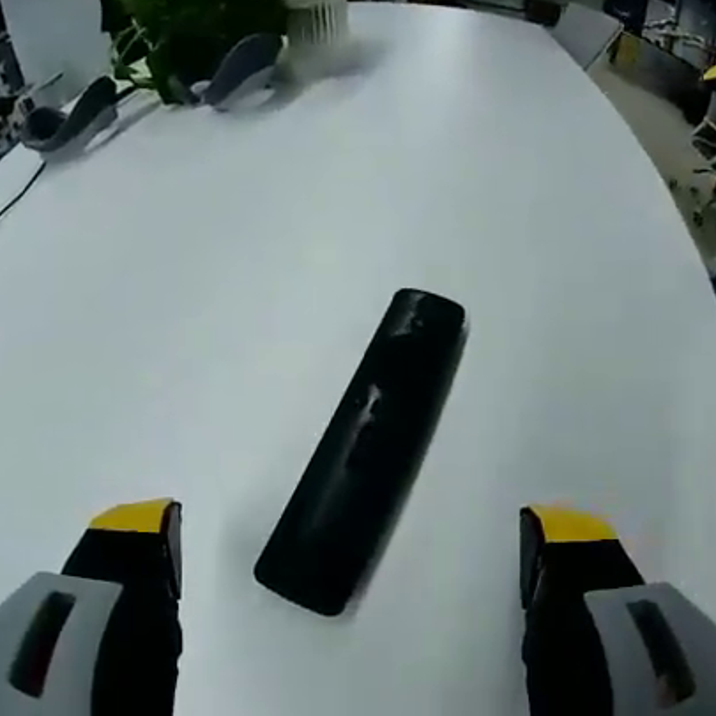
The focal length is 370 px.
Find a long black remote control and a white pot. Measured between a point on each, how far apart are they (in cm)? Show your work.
Long black remote control: pixel (368, 448), depth ≈ 14.0 cm
White pot: pixel (315, 18), depth ≈ 34.2 cm
Difference in the image plane ≈ 43.0 cm
Depth difference = 34.2 − 14.0 = 20.2 cm
Straight-line distance = √(difference in the image plane² + depth difference²) = √(43.0² + 20.2²) = 47.5 cm
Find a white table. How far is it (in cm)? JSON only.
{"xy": [214, 257], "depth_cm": 22.2}
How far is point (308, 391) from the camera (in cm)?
17.0
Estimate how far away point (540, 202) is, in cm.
24.4
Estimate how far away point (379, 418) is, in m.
0.147
